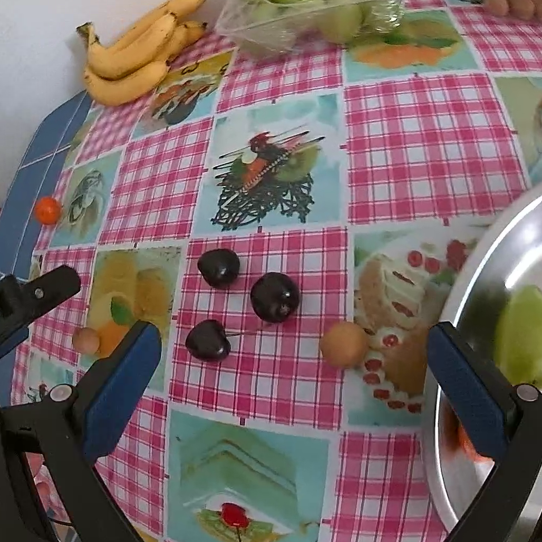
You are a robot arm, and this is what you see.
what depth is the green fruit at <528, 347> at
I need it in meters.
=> Around 0.110 meters.
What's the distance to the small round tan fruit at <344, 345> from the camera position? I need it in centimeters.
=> Around 15.4 centimeters.
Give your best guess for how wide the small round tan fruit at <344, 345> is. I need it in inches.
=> Around 1.0 inches.
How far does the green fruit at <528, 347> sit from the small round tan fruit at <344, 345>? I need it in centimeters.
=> Around 9.2 centimeters.
